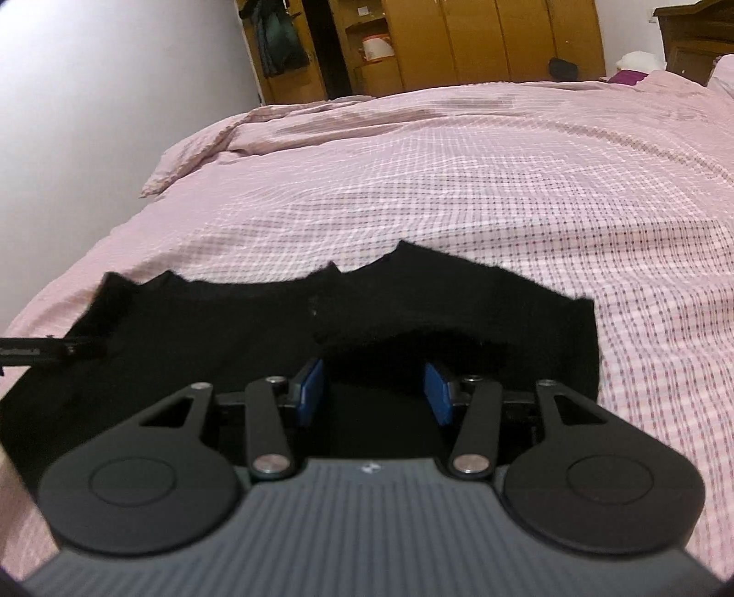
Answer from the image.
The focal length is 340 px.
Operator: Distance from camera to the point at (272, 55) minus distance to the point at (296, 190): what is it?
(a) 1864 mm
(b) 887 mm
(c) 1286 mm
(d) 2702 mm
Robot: a
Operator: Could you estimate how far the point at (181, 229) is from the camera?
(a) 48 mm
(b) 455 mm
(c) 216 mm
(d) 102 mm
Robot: b
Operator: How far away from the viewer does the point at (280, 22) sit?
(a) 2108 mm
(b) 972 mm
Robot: a
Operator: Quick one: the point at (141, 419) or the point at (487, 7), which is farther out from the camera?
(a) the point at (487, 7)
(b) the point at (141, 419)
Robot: a
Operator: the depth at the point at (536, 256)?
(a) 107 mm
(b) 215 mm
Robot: b
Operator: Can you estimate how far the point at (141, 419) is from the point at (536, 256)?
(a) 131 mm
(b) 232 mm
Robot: b
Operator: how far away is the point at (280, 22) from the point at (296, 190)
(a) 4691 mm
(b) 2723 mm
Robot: b
